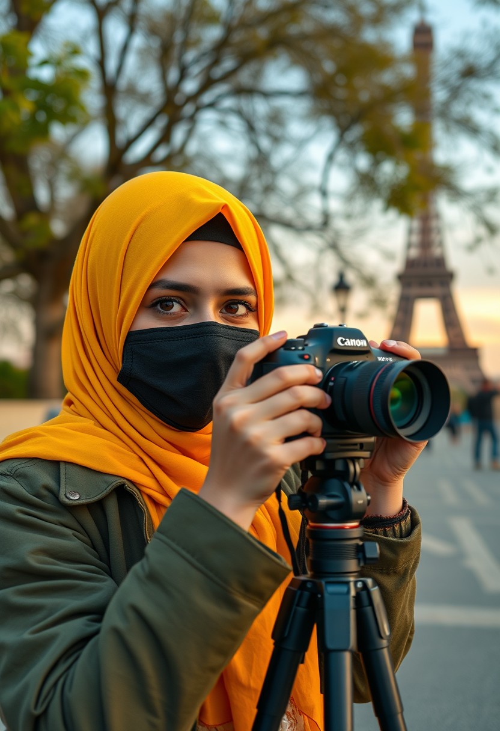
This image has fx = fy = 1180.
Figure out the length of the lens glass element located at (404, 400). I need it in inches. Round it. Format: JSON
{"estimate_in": 2}

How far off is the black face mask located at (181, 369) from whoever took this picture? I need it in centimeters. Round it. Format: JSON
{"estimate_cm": 135}

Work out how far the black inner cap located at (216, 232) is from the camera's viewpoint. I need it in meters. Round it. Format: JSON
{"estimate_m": 1.37}

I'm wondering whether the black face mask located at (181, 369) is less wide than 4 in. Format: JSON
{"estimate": false}

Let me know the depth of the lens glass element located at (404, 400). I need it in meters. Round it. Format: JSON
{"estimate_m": 1.19}

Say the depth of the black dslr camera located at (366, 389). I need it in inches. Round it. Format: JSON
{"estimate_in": 45}

